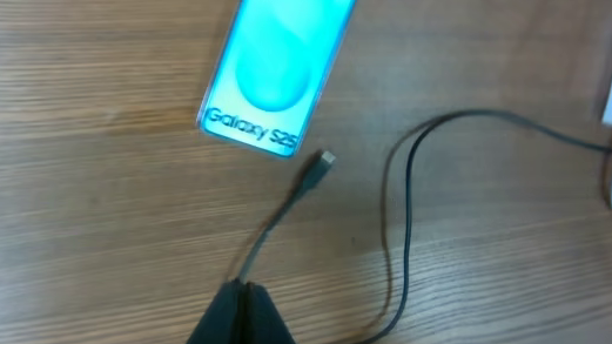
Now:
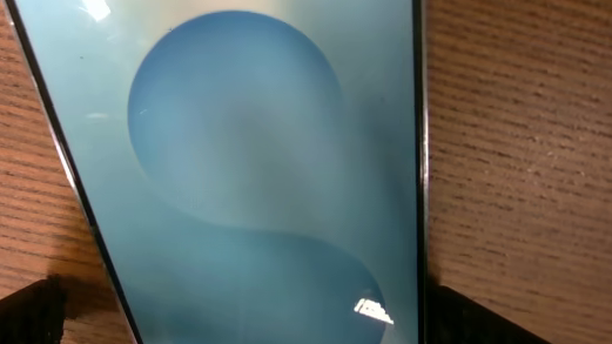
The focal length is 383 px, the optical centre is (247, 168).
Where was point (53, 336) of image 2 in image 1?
on the gripper
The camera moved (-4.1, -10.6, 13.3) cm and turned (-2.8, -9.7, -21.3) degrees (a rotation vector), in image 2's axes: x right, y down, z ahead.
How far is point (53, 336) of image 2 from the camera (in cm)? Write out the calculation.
In image 1: it moves with the camera, so can't triangulate
Depth ≈ 9.2 cm
